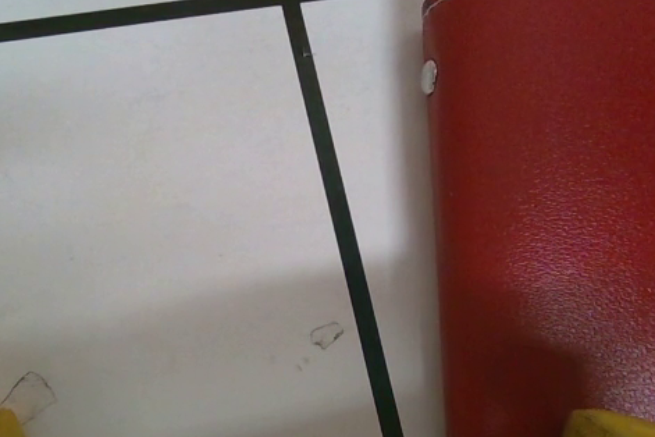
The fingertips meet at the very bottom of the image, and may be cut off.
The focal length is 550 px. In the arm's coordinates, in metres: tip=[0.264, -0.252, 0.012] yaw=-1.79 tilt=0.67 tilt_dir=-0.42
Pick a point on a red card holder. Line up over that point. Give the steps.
Red card holder: pixel (579, 75)
Spot straight below the gripper: (283, 430)
Gap right in the image ≈ 0.049 m
Gap up in the image ≈ 0.061 m
Image right, in the arm's axes = (cos(yaw), sin(yaw)) = (cos(-1.79), sin(-1.79)) = (-0.217, -0.976)
Image up, in the arm's axes = (-sin(yaw), cos(yaw)) = (0.976, -0.217)
Move = gap right * image right + gap up * image up = 0.049 * (-0.217, -0.976) + 0.061 * (0.976, -0.217) = (0.049, -0.061) m
New position = tip + move = (0.264, -0.252) + (0.049, -0.061) = (0.313, -0.313) m
Length of the move = sqrt(0.049^2 + (-0.061)^2) = 0.078 m
Lined up before moving (within 0.02 m)? 0.078 >= 0.02, so no
